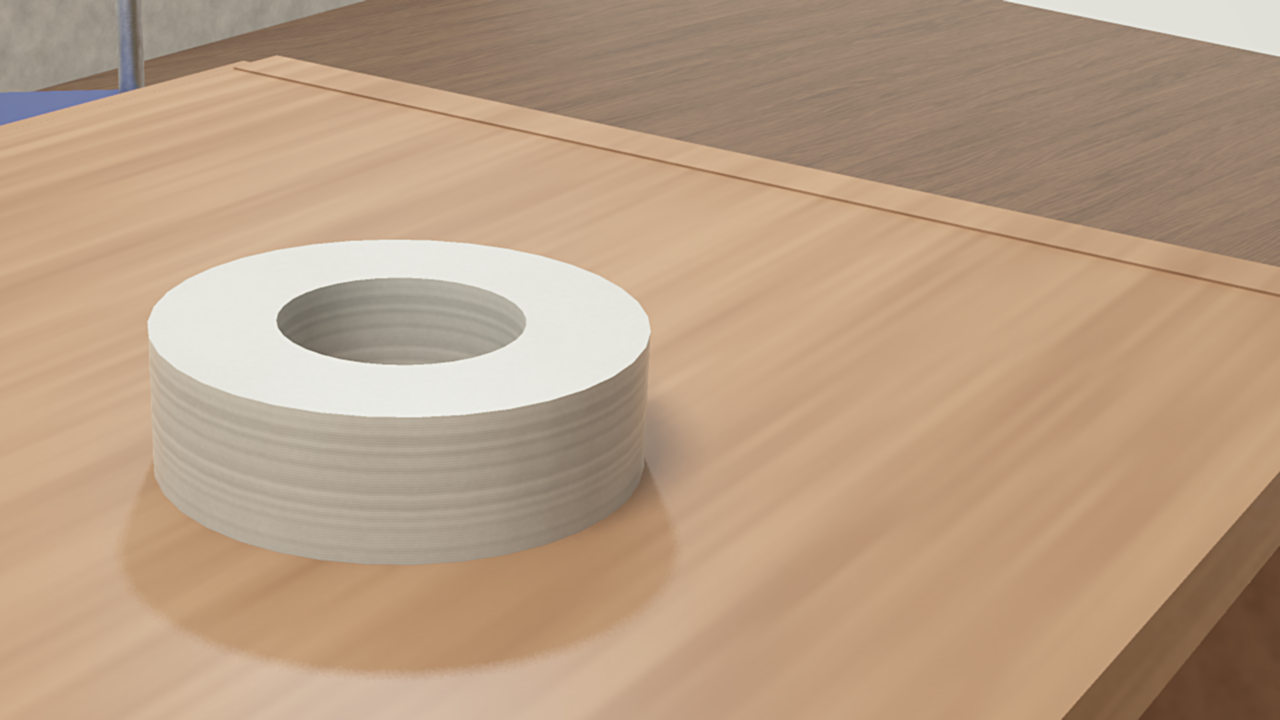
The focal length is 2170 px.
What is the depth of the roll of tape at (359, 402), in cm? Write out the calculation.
True size ≈ 6.1 cm
Edges: (151, 402), (646, 402)
Size in pixels = 646 − 151 = 495 px
Distance = focal length × true size / size in pixels = 2170 × 6.1 / 495 = 26.7 cm
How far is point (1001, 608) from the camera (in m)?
0.253
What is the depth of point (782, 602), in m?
0.252
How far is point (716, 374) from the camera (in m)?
0.317
